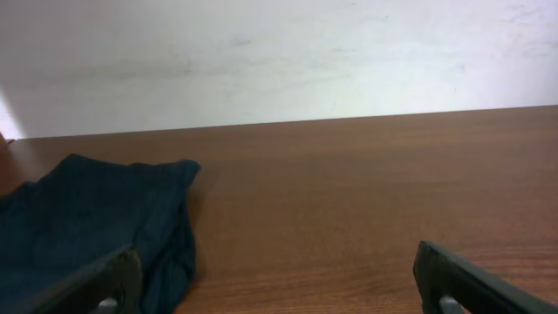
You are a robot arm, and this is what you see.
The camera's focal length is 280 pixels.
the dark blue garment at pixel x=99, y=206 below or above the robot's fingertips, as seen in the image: above
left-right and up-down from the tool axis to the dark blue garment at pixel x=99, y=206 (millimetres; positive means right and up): -224, -136
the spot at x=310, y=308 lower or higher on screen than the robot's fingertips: lower
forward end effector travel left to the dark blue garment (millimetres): 216
